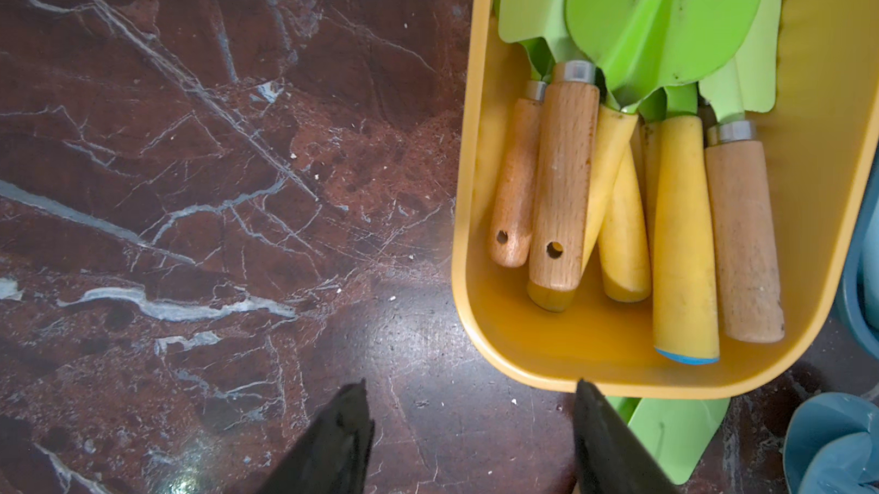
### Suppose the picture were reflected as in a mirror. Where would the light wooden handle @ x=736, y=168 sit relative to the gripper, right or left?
Left.

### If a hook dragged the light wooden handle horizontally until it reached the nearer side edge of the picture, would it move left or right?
Right.

